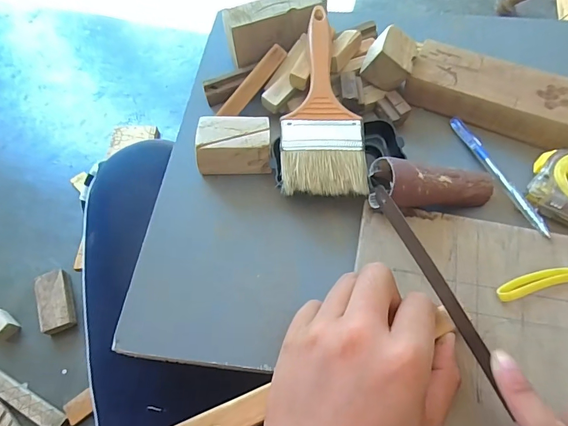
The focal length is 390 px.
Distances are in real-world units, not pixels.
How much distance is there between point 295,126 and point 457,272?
0.555ft

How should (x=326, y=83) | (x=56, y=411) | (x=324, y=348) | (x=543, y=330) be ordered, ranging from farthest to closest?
(x=56, y=411), (x=326, y=83), (x=543, y=330), (x=324, y=348)

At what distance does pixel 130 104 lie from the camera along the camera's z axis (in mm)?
1083

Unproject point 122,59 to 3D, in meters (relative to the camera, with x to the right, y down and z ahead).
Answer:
(-0.493, -0.471, 1.196)

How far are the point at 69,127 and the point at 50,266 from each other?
16.34 inches

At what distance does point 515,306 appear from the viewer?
0.270 m

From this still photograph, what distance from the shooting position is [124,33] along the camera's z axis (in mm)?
1287

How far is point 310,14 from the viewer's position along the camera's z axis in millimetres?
367

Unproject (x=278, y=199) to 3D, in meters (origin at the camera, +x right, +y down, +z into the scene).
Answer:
(-0.005, -0.012, 0.350)

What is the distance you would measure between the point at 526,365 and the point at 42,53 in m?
1.434

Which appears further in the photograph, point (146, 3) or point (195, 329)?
point (146, 3)

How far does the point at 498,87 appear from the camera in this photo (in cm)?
34.9

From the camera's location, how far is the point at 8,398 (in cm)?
72.4

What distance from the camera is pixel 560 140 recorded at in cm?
33.8

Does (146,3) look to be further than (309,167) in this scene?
Yes

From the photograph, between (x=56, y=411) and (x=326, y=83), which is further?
(x=56, y=411)

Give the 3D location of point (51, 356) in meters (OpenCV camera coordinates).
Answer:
(-0.461, 0.285, 0.771)

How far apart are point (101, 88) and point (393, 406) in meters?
1.191

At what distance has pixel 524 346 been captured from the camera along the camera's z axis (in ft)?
0.846

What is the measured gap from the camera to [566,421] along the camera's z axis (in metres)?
0.193

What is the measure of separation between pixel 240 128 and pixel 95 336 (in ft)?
0.795

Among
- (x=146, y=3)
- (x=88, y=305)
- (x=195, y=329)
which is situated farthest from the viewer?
(x=146, y=3)

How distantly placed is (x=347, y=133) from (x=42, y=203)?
94.4cm
